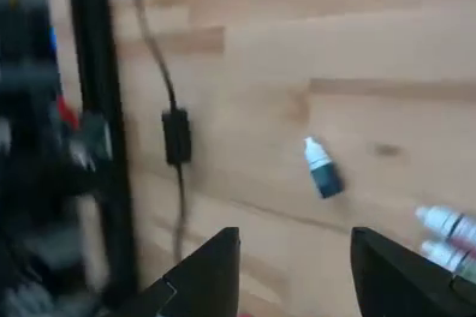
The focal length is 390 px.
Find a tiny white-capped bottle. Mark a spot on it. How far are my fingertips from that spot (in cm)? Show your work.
Where the fingertips would meet: pixel (304, 249), depth ≈ 10.9 cm
Tiny white-capped bottle: pixel (469, 233), depth ≈ 23.5 cm
Ahead = object depth − fingertip depth = 23.5 − 10.9 = 12.6 cm
Right of the fingertips ≈ 11.2 cm
Down from the fingertips ≈ 1.2 cm
Distance = √(ahead² + right² + down²) = √(12.6² + 11.2² + 1.2²) = 16.9 cm
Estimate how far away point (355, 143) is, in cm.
29.0
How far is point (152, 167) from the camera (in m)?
0.49
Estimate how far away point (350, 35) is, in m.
0.27
